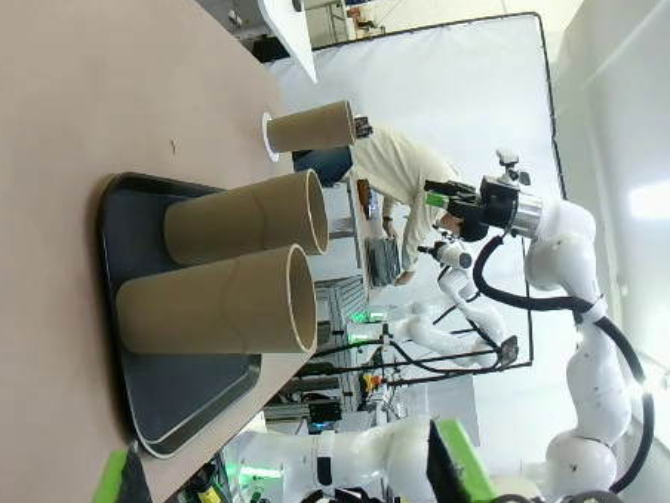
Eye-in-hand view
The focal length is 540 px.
- If I'm looking through this camera, how far away is the tray @ x=183, y=396? Give it in cm. Round it. Leave out the unit.
= 52
- Need to know if the point at x=91, y=390 is further from the camera than the point at x=39, y=390.
= Yes.
- Is the point at x=111, y=110 at a shallower depth than the point at x=574, y=79?
= Yes.
- What's the range from the camera to the point at x=295, y=491? Give it in cm. Round it. Leave out the unit.
= 92
- Is the point at x=421, y=8 nearer than 200 cm to the camera or not?
= No.
- what is distance between the point at x=39, y=390 and the tray @ x=183, y=396
Give it in cm. Round it. Leave out the unit.
= 22
- What distance is the point at x=65, y=376 from the camera at? Give it in cm. Round it. Leave out the unit.
= 35
